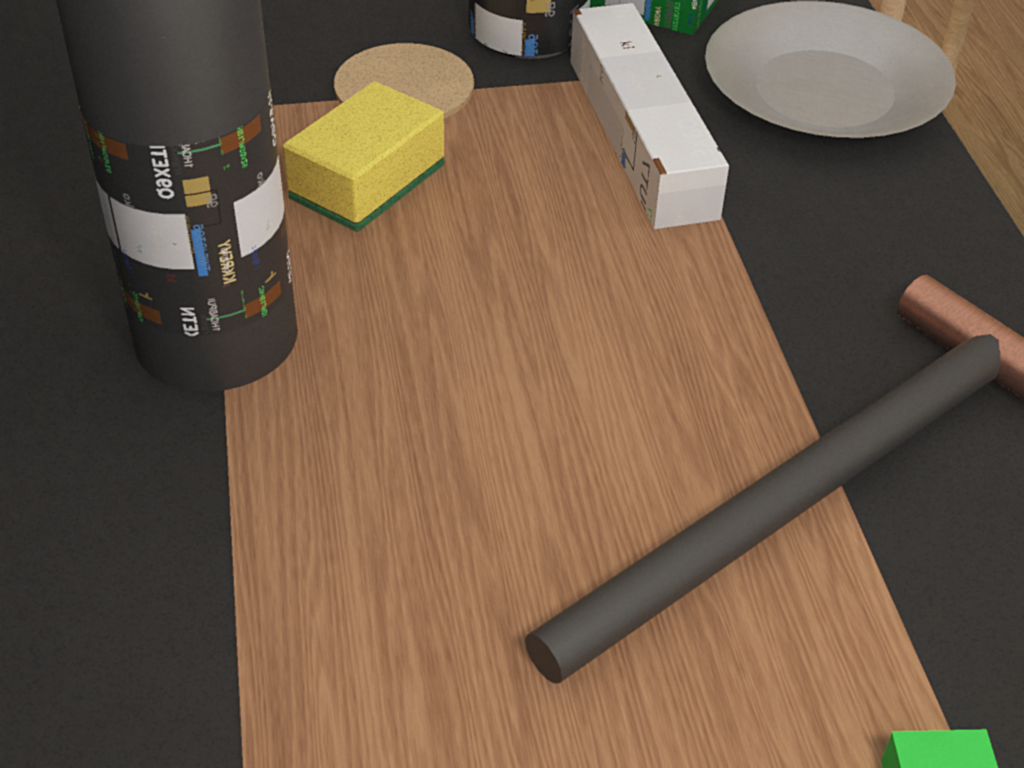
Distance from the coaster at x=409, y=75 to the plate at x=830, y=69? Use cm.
Approximately 28.4cm.
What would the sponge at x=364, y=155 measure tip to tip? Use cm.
Approximately 9.7cm.
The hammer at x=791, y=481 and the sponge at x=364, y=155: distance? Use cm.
Approximately 31.9cm.
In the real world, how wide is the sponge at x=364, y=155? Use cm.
Approximately 6.5cm.
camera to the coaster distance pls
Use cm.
Approximately 96.2cm.
